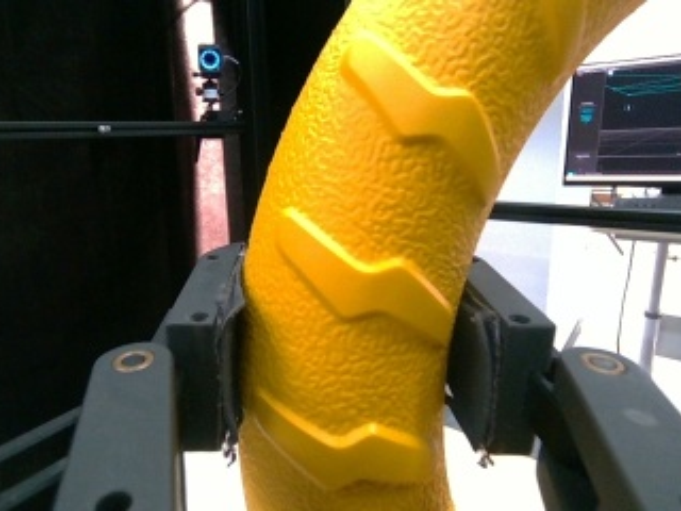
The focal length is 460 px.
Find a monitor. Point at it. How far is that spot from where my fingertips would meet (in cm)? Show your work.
Where the fingertips would meet: at (335, 282), depth ≈ 11.2 cm
Monitor: at (658, 122), depth ≈ 126.8 cm
Ahead = object depth − fingertip depth = 126.8 − 11.2 = 115.6 cm
Right of the fingertips ≈ 98.4 cm
Down from the fingertips ≈ -37.3 cm
Total distance = √(ahead² + right² + down²) = √(115.6² + 98.4² + (-37.3)²) = 156.3 cm
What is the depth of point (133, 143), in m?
1.295
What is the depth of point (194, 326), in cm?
7.2
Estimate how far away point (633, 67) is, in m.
1.273
